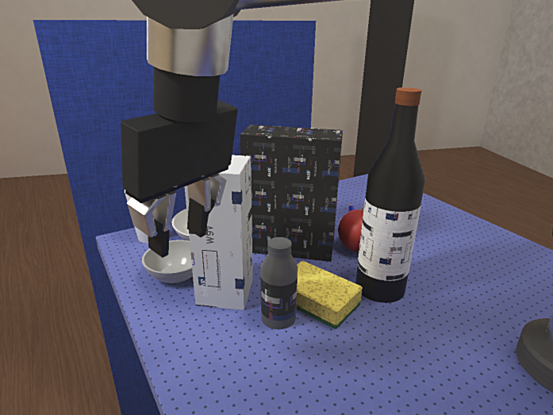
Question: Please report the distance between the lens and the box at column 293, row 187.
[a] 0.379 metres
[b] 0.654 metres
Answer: [b] 0.654 metres

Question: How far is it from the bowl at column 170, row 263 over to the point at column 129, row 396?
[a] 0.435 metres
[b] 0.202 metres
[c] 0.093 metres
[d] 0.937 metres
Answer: [d] 0.937 metres

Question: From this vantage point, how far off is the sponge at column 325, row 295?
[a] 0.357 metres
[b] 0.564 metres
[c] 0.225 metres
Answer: [b] 0.564 metres

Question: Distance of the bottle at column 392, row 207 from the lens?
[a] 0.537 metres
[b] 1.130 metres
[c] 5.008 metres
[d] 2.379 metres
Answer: [a] 0.537 metres

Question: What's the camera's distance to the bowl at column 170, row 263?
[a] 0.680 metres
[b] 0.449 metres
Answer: [a] 0.680 metres

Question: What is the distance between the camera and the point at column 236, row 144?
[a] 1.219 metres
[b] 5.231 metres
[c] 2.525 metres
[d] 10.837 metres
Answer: [a] 1.219 metres

